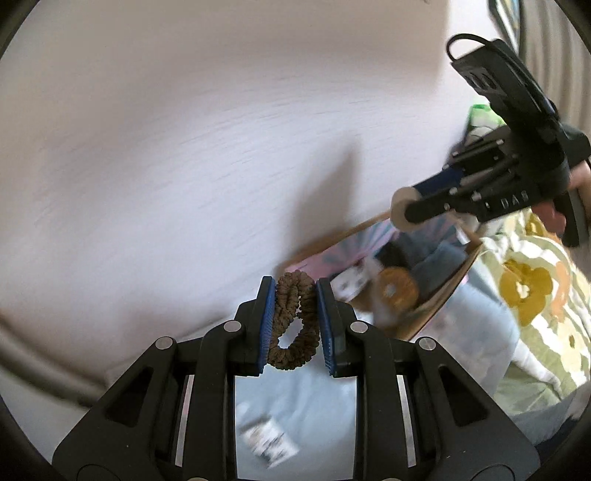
Operator: Who's farther from the camera here, pixel (378,204) or pixel (303,170)?
[A] pixel (303,170) [B] pixel (378,204)
Robot: [B]
Operator: How much distance separates the camera from pixel (194,357)?
[A] 148 mm [B] 69 mm
Robot: [B]
Operator: Ranking pixel (202,179) and pixel (468,293) by distance from the camera, which comes out farther?
[A] pixel (468,293) [B] pixel (202,179)
Robot: [A]
Operator: Let me know the depth of pixel (351,430).
[A] 1081 mm [B] 234 mm [C] 503 mm [D] 2323 mm
Robot: [B]
Operator: Determine whether pixel (346,397) is located at a distance greater than 200 mm from the camera.
[A] No [B] Yes
Robot: [B]
Operator: Measure the straight-line distance from pixel (346,397) to pixel (202,179).
[A] 206 mm [B] 332 mm
Robot: [B]
Operator: How far is it from pixel (194,357) over to pixel (351,430)?
[A] 85 mm [B] 160 mm [C] 302 mm
Robot: [C]
